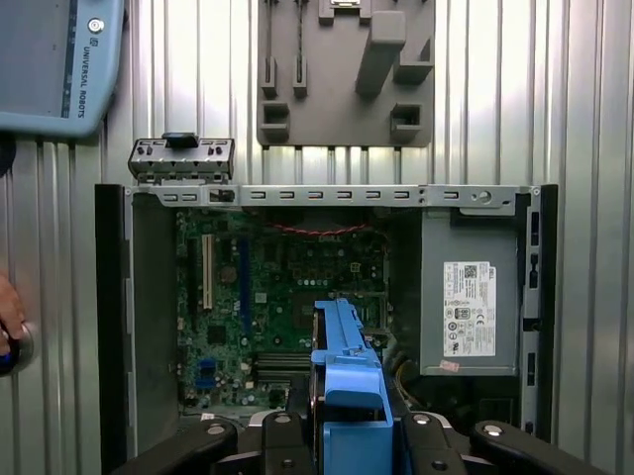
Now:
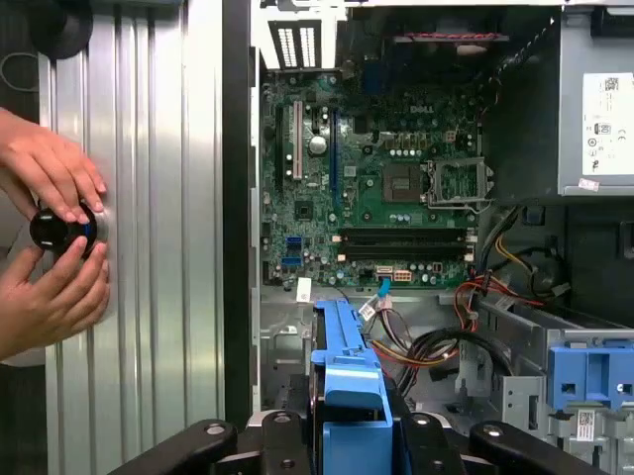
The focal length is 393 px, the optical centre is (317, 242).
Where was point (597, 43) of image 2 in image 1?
[456, 233]
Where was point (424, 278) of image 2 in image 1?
hidden
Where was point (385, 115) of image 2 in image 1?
[294, 244]
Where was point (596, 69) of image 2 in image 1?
[456, 258]
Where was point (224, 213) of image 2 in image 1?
[101, 398]
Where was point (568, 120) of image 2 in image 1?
[429, 305]
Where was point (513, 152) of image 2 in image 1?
[402, 302]
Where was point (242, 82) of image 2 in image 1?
[115, 277]
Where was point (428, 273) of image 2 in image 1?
hidden
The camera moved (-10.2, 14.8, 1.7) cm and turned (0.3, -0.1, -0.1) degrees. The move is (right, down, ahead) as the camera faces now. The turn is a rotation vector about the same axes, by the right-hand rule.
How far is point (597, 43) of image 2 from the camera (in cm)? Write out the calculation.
Match in image 1: (456, 233)
Lens distortion: small
Corrected for the turn = (456, 233) rotated by (-0.3, 0.1, 0.1) degrees = (457, 235)
Disparity in y = 235 − 43 = 192 px
Pixels from centre = 235 − 242 = -7 px
Depth = (focal length × move down − pixels from centre × move ahead) / disparity = (393 × 14.8 − (-7) × 1.7) / 192 = (5816.4 − (-11.9)) / 192 = 5828.3 / 192 = 30.4 cm
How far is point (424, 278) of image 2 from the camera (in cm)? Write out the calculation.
Match in image 1: hidden, so can't triangulate
Estimated depth ≈ 43.7 cm
